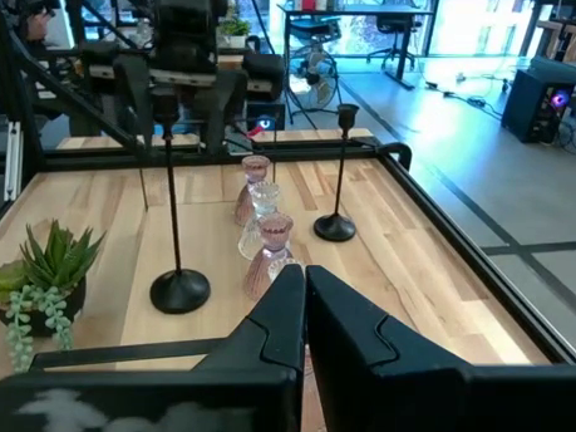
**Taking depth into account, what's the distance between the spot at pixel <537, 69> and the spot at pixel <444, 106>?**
0.93 meters

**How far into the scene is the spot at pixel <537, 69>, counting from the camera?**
3.28 meters

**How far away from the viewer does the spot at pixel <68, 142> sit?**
0.92 meters

